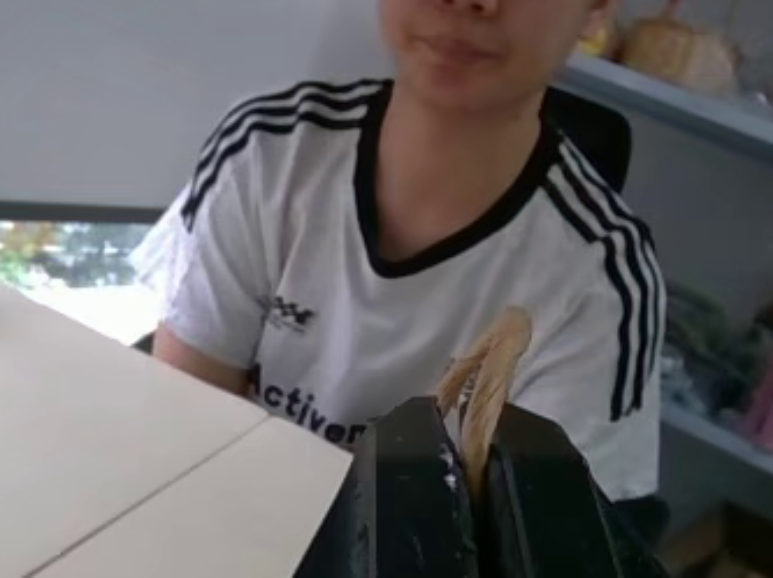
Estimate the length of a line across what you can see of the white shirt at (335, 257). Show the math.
Actual size ~ 45.9 cm
Edge pixels: (158, 223), (662, 322)
Size in pixels = sqrt((662 - 158)**2 + (322 - 223)**2) = 514 px
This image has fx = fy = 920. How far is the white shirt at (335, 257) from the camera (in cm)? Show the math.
Distance from the camera = focal length * actual size / size in pixels = 920 * 45.9 / 514 = 82.2 cm
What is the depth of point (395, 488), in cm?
7.3
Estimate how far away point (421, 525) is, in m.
0.069
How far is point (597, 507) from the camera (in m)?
0.072
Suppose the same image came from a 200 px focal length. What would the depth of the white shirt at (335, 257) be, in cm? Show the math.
Distance from the camera = focal length * actual size / size in pixels = 200 * 45.9 / 514 = 17.9 cm
